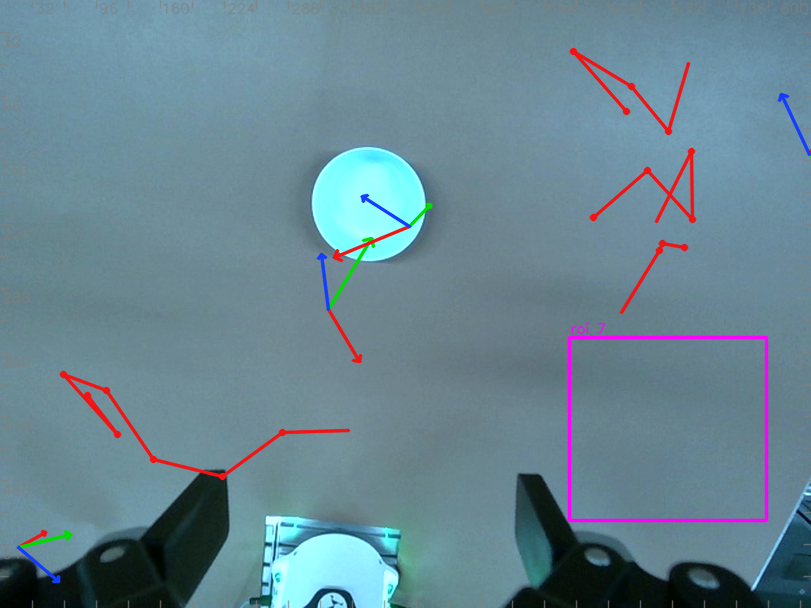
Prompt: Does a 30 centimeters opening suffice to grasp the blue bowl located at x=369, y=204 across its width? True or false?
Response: True.

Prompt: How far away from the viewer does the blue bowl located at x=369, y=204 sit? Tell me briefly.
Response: The camera is 56.2 centimeters from the blue bowl located at x=369, y=204.

